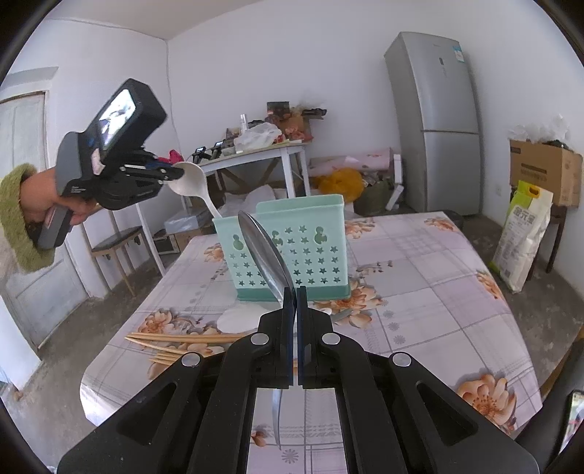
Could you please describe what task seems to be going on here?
Someone seems to be using a hand-held gripper to handle utensils at a table.
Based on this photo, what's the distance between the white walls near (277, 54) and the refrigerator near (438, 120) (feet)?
5.4 feet
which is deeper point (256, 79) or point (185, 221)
point (256, 79)
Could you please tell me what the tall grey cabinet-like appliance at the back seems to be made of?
Metal
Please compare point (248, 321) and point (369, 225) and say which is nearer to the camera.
point (248, 321)
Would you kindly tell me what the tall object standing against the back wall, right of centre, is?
It appears to be a grey refrigerator.
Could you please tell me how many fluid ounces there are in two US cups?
There are 16 US fluid ounces in two US cups.
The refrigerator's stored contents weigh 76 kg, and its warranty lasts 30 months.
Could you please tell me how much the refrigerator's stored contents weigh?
76 kg
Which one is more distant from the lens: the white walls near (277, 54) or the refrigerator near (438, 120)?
the white walls
